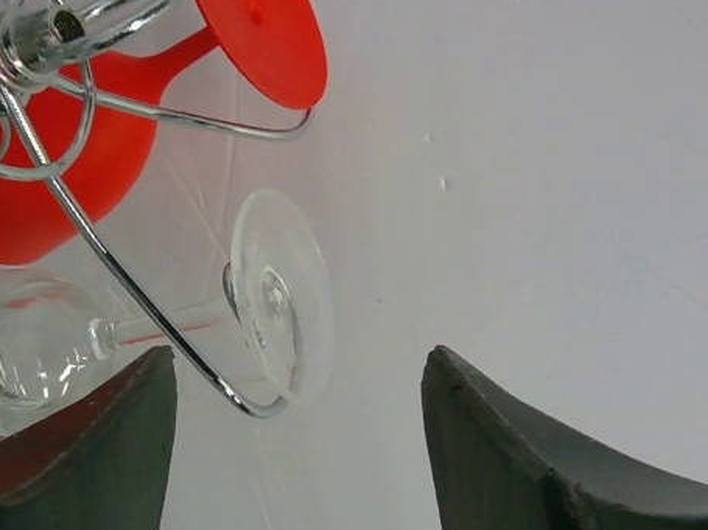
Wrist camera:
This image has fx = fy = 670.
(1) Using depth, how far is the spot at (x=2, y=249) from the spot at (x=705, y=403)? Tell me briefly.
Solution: The Euclidean distance from the spot at (x=2, y=249) to the spot at (x=705, y=403) measures 29.7 cm.
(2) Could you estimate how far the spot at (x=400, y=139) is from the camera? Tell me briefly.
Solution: The spot at (x=400, y=139) appears at a camera distance of 31.6 cm.
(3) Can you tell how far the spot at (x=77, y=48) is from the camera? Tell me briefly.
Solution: Measured from the camera, the spot at (x=77, y=48) is 13.7 cm away.
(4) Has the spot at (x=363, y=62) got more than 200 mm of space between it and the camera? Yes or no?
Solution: Yes.
